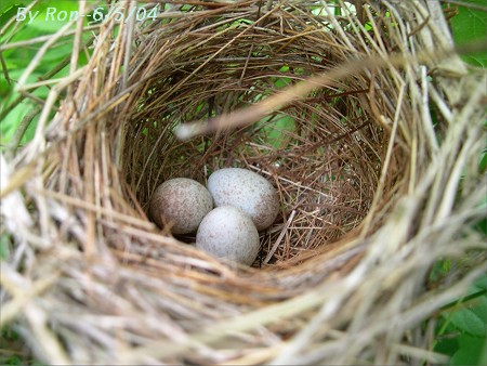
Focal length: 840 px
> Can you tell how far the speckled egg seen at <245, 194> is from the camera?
0.252 m
